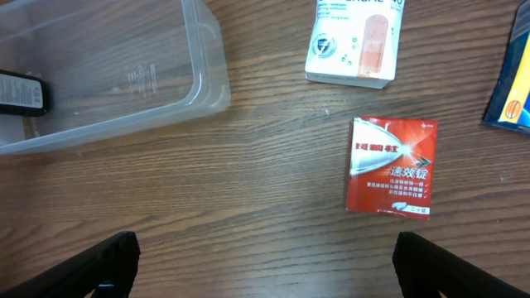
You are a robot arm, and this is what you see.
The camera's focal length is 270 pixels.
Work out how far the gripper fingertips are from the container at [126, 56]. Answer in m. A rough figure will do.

0.33 meters

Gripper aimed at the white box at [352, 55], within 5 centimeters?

no

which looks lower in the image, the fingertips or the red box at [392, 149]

the fingertips

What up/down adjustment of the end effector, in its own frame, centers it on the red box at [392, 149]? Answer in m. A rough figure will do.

0.03 meters down

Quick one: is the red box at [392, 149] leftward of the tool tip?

no

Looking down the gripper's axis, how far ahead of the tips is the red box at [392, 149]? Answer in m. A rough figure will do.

0.14 meters

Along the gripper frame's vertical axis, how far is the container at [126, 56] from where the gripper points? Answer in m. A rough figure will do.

0.04 meters up

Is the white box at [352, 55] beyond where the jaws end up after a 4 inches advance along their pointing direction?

yes

